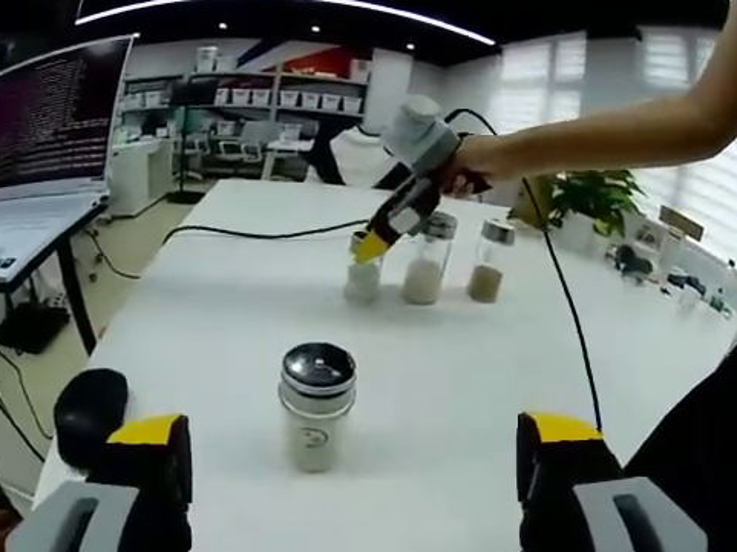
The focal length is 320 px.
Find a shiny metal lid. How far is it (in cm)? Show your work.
Pixel: (317, 368)
Opposite edges: (282, 369), (354, 369)
Apparent size = 354 - 282 = 72 px
Actual size ≈ 4.2 cm
Distance = focal length × actual size / apparent size = 320 × 4.2 / 72 = 18.7 cm
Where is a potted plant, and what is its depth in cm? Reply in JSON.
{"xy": [589, 200], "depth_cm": 83.7}
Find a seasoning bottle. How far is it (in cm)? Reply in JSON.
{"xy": [497, 235], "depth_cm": 44.0}
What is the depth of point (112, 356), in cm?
25.1
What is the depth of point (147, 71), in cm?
353.9
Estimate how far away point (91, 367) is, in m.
0.229
